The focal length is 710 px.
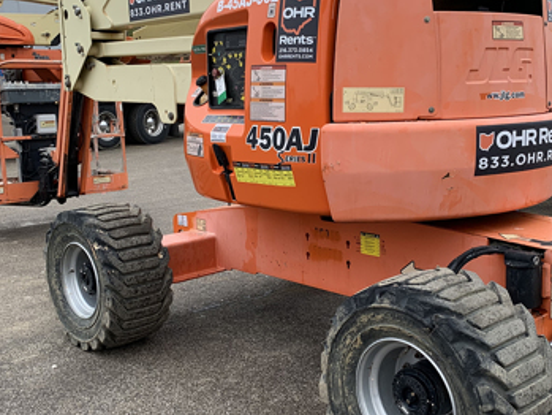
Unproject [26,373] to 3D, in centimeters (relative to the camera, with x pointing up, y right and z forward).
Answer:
(-100, -150, 440)

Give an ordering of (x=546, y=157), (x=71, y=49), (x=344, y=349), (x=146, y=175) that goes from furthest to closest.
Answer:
(x=146, y=175) > (x=71, y=49) > (x=546, y=157) > (x=344, y=349)

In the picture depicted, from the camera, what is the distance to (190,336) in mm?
4897

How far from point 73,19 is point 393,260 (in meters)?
3.23

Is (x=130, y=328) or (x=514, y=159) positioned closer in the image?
(x=514, y=159)

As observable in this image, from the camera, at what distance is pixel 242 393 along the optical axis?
3964 millimetres

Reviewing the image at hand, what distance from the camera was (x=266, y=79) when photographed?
355 centimetres

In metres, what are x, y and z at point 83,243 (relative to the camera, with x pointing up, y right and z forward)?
(-0.22, -1.22, 4.58)

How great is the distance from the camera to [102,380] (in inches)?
167

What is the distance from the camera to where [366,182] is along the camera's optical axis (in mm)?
3211

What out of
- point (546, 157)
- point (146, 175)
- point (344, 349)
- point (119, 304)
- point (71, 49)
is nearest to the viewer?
point (344, 349)

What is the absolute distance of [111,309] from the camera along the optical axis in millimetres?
4366

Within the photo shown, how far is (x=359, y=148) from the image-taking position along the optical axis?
3169 mm

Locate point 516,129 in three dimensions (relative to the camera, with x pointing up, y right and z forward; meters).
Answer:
(0.37, 1.14, 3.29)

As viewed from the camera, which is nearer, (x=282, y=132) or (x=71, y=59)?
(x=282, y=132)

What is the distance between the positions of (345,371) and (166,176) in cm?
997

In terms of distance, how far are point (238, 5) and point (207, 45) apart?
14.8 inches

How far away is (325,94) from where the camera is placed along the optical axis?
3.27m

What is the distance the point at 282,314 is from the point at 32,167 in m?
4.35

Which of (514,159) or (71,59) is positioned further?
(71,59)

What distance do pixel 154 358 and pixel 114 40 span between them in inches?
94.6

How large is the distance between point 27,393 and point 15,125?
4714mm

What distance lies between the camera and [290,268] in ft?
14.3
